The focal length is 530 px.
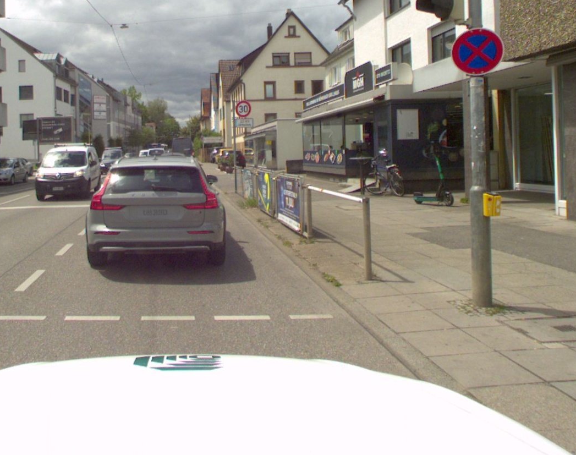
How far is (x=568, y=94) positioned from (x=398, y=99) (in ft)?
20.8

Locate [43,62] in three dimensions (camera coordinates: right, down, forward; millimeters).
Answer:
(-28366, -18607, 55809)

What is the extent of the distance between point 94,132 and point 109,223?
2630 inches

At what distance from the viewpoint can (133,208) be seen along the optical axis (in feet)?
20.1

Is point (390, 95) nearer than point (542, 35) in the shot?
No

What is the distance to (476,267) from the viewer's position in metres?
6.94

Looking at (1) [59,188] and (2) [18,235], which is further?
(1) [59,188]

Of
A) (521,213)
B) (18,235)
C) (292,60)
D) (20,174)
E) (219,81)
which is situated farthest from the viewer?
(219,81)

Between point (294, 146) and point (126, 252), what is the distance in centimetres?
2720

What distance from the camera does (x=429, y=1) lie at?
16.3ft

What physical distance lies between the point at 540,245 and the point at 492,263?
1.40 meters

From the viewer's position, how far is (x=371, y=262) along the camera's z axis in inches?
284

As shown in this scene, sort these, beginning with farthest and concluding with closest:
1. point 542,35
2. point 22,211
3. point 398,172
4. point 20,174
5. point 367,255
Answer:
point 20,174 → point 398,172 → point 22,211 → point 542,35 → point 367,255

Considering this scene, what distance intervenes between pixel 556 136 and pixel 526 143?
224 inches

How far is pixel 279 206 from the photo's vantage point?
10.9m

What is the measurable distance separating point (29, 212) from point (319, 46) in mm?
39652

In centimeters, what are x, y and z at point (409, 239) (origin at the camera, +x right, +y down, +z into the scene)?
(173, 12, 896)

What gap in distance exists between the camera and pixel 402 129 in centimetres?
1643

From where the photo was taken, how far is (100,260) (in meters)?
6.78

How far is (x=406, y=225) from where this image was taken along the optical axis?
10323 mm

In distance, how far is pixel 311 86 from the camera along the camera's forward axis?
48.2 meters

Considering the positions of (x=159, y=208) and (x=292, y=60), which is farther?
(x=292, y=60)

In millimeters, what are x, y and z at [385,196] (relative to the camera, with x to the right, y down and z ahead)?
(2513, -919, 15868)
